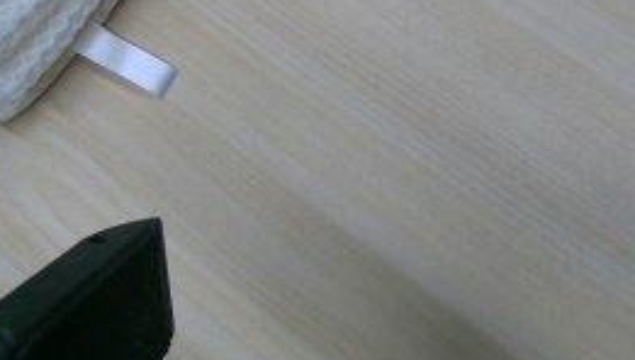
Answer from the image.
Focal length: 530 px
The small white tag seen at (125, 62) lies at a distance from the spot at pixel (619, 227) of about 156 mm.
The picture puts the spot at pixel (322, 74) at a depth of 163 mm.
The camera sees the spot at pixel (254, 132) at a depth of 163 mm.
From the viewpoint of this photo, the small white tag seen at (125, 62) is 174 mm away.
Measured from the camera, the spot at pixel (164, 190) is 165 mm away.
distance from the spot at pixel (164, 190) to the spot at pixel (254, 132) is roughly 32 mm
